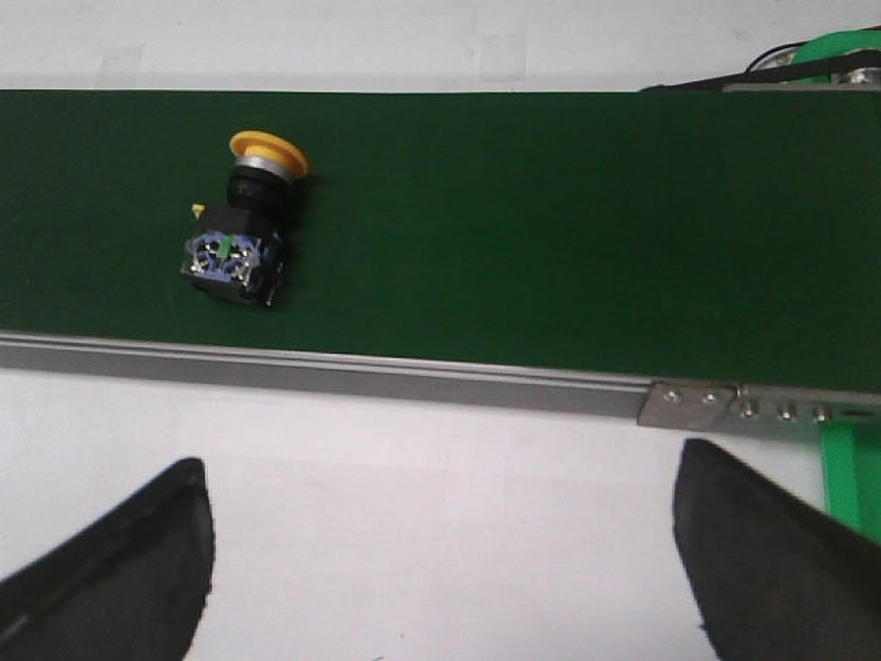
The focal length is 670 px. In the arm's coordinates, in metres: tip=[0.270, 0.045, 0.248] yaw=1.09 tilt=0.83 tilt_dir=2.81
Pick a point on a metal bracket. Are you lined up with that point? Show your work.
Metal bracket: at (677, 405)
Where the gripper would land if it went straight down: (529, 593)
Offset right in the image ~ 0.073 m
Offset up in the image ~ 0.070 m
Image right, in the arm's axes = (cos(yaw), sin(yaw)) = (cos(1.09), sin(1.09)) = (0.462, 0.887)
Image up, in the arm's axes = (-sin(yaw), cos(yaw)) = (-0.887, 0.462)
Move = offset right * image right + offset up * image up = 0.073 * (0.462, 0.887) + 0.070 * (-0.887, 0.462) = (-0.028, 0.097) m
New position = tip + move = (0.270, 0.045) + (-0.028, 0.097) = (0.242, 0.142) m
Length of the move = sqrt((-0.028)**2 + 0.097**2) = 0.101 m
Lined up (within 0.02 m)? 0.101 >= 0.02, so no
